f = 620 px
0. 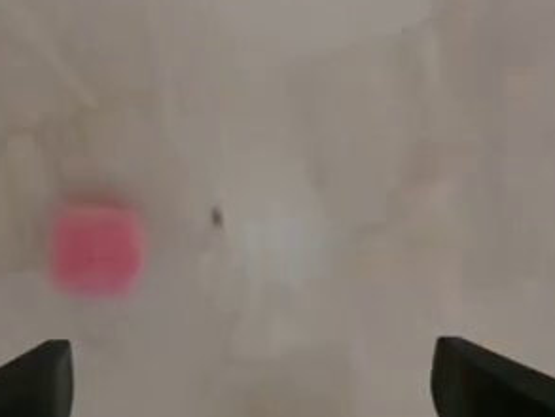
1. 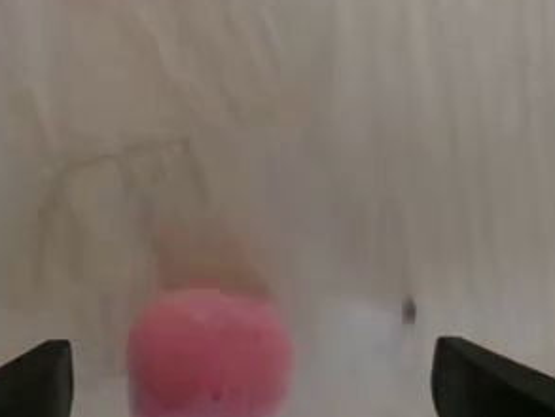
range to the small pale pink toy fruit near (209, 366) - 11.0 centimetres
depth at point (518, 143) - 12.1 centimetres
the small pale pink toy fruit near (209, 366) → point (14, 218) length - 4.7 centimetres
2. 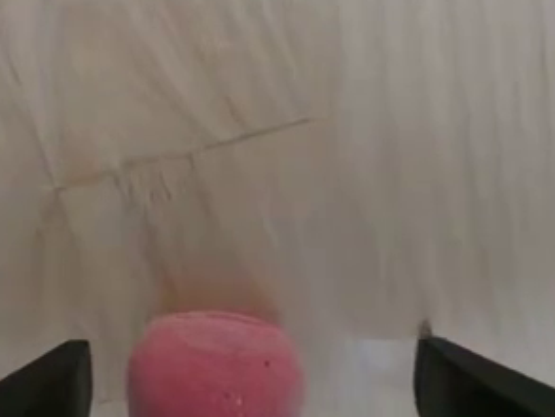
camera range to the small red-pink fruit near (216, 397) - 9.5 centimetres
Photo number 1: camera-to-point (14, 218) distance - 11.3 centimetres
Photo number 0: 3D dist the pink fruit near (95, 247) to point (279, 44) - 9.0 centimetres
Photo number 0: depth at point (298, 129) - 20.9 centimetres
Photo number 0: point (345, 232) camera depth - 22.6 centimetres
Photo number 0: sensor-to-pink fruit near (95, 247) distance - 20.6 centimetres
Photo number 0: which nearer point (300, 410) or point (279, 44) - point (279, 44)
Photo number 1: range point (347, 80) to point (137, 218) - 4.6 centimetres
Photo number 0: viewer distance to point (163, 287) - 21.7 centimetres
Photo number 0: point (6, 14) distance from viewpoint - 17.5 centimetres
